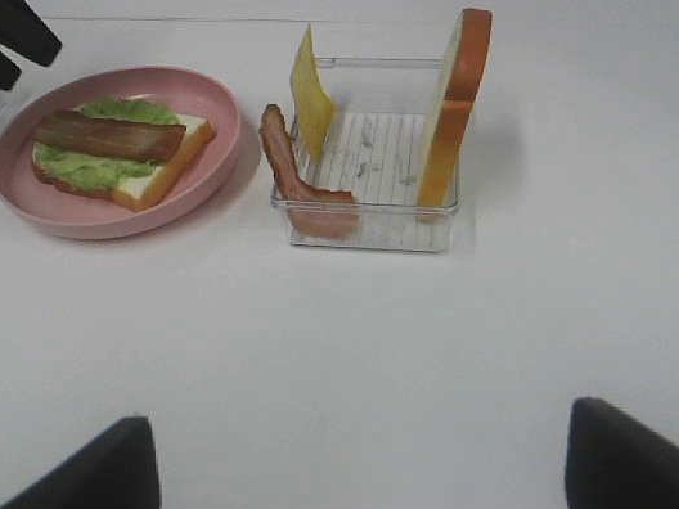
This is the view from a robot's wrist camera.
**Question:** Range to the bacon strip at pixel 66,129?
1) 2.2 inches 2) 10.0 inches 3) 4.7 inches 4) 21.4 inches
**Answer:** 4

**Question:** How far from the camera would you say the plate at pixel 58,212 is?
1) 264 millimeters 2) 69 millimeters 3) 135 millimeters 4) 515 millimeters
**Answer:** 4

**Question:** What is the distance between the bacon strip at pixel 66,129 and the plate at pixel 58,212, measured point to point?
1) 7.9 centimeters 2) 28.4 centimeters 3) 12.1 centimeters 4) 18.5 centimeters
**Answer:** 1

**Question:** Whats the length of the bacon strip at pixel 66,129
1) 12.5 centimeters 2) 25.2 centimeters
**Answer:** 1

